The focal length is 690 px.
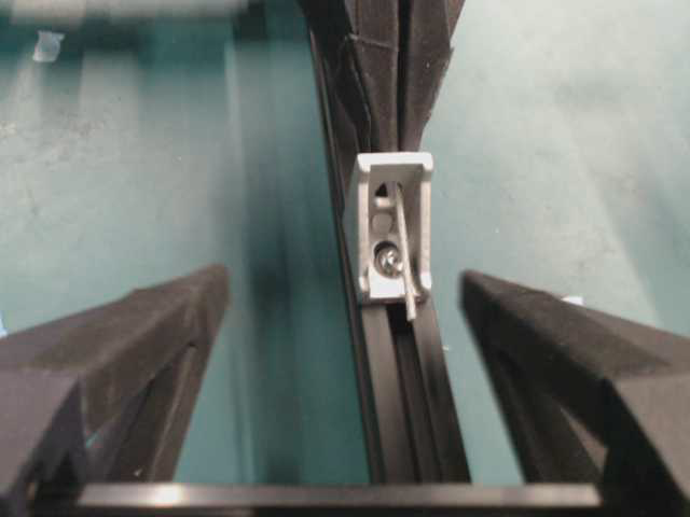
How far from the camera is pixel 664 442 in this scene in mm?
88

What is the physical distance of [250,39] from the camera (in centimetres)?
28.2

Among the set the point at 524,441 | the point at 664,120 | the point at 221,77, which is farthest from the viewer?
the point at 664,120

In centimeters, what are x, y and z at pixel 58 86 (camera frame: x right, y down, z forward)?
(-10.2, -6.2, 25.4)

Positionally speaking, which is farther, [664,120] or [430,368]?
[664,120]

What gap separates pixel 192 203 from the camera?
23.1 cm

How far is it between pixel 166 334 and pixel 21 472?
5.0cm

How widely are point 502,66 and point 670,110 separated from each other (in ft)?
0.242

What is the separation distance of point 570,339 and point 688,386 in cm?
2.0

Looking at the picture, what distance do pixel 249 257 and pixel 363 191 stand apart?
6.4 cm

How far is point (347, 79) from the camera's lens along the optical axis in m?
0.177

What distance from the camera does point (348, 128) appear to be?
0.686 ft

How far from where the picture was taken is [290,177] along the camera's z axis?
9.56 inches

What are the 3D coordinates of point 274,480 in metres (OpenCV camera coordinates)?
(-0.016, 0.061, 0.183)

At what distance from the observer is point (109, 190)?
230 mm

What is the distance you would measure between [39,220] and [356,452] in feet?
0.407

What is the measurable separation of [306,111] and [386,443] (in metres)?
0.146

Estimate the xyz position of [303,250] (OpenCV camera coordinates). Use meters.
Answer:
(-0.010, -0.001, 0.226)

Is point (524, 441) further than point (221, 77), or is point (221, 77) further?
point (221, 77)

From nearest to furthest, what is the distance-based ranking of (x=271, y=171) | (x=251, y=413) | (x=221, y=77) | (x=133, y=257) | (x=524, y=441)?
(x=524, y=441) < (x=251, y=413) < (x=133, y=257) < (x=271, y=171) < (x=221, y=77)

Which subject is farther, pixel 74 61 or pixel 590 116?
pixel 590 116

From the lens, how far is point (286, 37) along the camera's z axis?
286 mm

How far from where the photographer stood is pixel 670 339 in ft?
0.343
